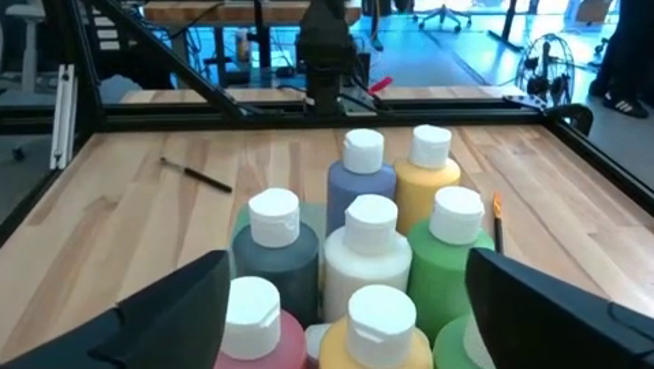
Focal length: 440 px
In terms of distance to the camera, which is greater: point (201, 365) or point (309, 163)?

point (309, 163)

depth from camera for point (557, 137)
No need to be exact.

707 mm

Point (479, 71) — depth? No need to be exact.

3557 mm

How much farther off is point (198, 6) than point (373, 197)? No need to be exact.

1327 mm

Estimate the camera's range to point (647, 12). No need to be exact.

2855 mm

